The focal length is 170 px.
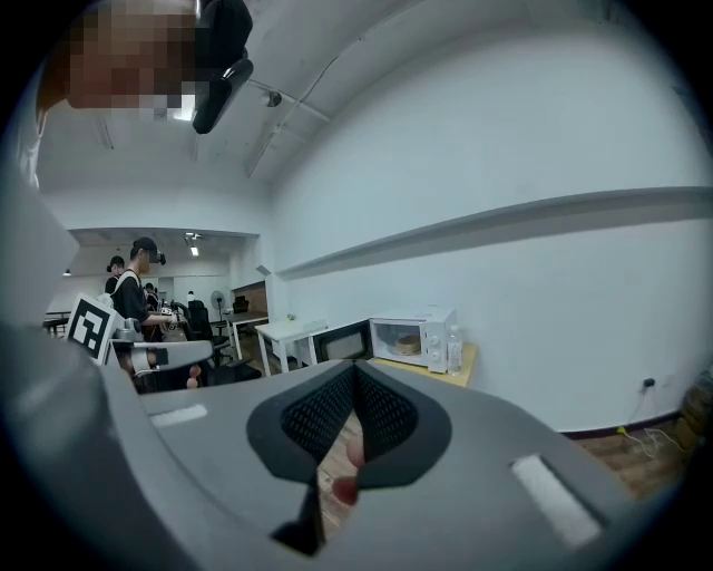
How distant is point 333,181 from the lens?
4.839 feet

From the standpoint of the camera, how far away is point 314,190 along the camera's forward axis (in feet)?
5.559

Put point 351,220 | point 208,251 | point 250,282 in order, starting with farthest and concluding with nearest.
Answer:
point 208,251
point 250,282
point 351,220

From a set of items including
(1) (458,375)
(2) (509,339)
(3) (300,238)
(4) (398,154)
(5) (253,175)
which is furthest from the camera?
(5) (253,175)

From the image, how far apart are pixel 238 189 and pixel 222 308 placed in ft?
19.005

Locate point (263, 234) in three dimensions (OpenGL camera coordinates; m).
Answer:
(-1.539, 0.787, -2.523)

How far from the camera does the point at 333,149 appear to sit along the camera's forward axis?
1453 mm

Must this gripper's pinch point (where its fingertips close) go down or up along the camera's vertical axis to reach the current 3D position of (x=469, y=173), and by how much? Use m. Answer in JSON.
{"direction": "up", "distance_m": 0.653}

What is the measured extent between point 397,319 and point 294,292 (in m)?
1.938

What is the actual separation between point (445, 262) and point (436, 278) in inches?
4.68

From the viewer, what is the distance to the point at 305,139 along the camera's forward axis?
175.4 cm

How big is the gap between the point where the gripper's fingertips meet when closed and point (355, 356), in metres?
0.855

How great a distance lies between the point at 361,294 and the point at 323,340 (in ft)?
2.636

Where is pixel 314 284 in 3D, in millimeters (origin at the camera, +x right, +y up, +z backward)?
(-515, -32, -2030)

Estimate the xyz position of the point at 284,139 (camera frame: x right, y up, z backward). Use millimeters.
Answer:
(-952, 1885, -1731)

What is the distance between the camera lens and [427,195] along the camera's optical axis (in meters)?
0.911

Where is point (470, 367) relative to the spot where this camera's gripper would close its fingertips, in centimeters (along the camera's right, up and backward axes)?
(55.5, -35.6, -56.1)

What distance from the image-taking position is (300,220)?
6.275 ft

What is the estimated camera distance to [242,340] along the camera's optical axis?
3.789 m

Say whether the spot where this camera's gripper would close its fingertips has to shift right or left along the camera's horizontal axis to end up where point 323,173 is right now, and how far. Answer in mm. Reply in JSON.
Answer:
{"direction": "left", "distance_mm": 340}

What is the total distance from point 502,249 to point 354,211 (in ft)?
3.545

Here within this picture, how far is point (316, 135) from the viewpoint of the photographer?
5.431ft

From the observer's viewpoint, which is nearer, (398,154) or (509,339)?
(509,339)

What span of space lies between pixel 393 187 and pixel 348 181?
1.618ft

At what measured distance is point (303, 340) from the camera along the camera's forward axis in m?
2.175

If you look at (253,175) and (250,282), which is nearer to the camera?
(253,175)

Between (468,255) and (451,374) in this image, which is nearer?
(451,374)
